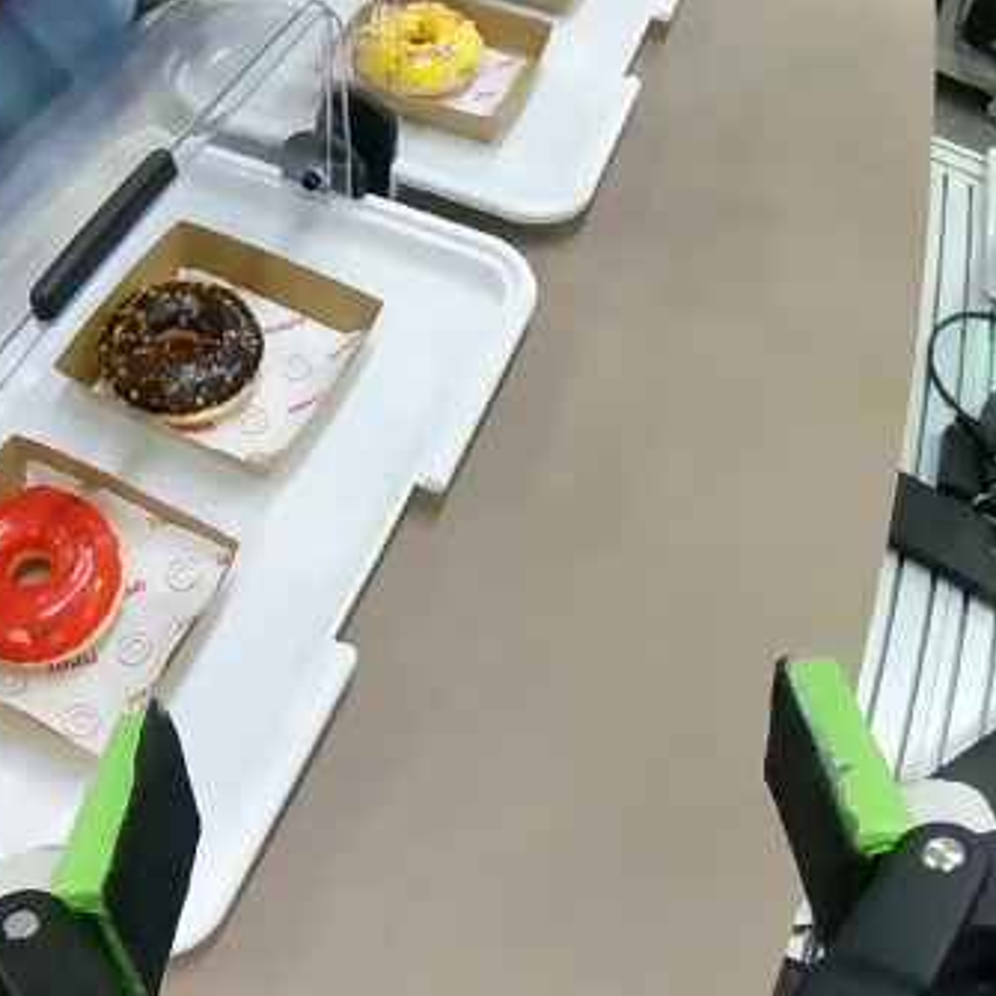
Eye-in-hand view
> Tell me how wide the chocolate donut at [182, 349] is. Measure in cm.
8.7 centimeters
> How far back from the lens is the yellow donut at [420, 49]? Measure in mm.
742 millimeters
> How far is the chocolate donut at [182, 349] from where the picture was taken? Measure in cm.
58.6 centimeters
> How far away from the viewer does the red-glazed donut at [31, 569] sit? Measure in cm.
51.3 centimeters
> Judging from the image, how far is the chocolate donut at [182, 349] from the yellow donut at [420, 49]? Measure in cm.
30.3 centimeters
